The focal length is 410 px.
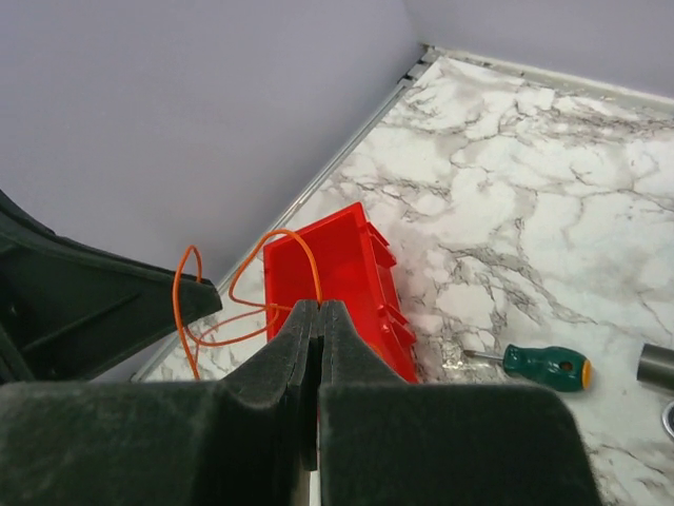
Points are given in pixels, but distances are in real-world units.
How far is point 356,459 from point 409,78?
64.6 centimetres

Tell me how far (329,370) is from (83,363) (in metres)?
0.148

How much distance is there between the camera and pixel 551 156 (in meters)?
0.417

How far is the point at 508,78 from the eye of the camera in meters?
0.490

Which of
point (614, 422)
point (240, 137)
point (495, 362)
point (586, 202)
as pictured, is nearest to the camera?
point (614, 422)

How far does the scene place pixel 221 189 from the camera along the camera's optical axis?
1.810 ft

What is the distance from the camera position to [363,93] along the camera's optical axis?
1.984 ft

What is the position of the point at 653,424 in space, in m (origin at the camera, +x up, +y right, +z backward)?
(-0.119, 0.220, -0.287)

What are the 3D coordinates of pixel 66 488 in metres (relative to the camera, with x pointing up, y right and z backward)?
(-0.017, -0.019, -0.029)

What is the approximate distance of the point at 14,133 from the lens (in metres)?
0.396

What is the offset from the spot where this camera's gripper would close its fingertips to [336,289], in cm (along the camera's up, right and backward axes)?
(-1.9, 0.2, -32.2)

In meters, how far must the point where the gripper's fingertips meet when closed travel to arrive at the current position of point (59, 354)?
0.119

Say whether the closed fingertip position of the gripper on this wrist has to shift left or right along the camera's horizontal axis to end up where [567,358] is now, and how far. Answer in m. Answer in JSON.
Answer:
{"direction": "right", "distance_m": 0.174}

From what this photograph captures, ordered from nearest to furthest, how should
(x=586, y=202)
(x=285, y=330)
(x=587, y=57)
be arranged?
(x=285, y=330), (x=586, y=202), (x=587, y=57)

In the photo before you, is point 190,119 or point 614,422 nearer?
point 614,422

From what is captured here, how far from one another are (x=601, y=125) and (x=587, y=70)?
72 mm

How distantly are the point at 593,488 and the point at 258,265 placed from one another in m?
0.540

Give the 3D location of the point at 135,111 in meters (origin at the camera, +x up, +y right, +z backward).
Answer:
(0.156, -0.222, -0.446)

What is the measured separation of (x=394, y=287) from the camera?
43.4 cm

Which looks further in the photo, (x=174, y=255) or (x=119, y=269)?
(x=174, y=255)

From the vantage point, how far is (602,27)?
0.381 metres

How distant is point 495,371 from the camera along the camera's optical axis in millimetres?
352

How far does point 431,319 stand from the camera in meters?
0.402

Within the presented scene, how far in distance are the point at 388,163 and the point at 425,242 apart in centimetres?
13.3

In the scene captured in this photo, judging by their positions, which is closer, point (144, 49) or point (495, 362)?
point (495, 362)

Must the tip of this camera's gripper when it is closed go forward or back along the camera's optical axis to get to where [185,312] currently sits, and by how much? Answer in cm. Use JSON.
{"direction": "forward", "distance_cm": 4.7}

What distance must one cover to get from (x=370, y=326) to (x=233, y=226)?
270 mm
